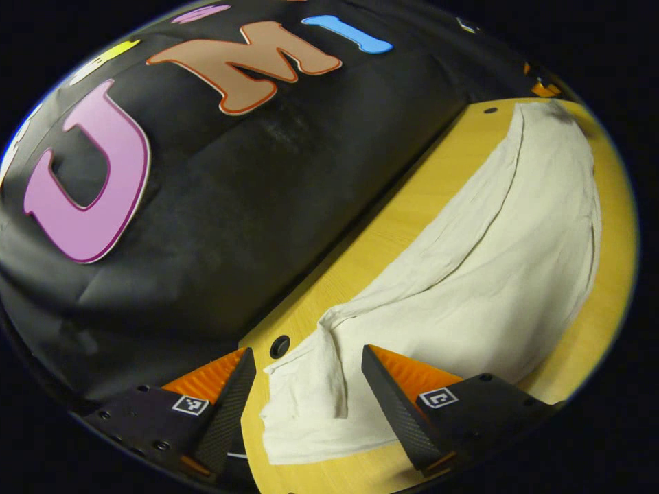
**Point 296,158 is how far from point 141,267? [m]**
0.337 meters

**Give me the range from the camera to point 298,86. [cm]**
30.3 centimeters

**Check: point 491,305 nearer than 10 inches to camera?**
Yes

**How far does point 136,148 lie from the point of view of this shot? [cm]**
19.7 centimeters

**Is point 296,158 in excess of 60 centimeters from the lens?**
No

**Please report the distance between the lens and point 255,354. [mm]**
360 millimeters

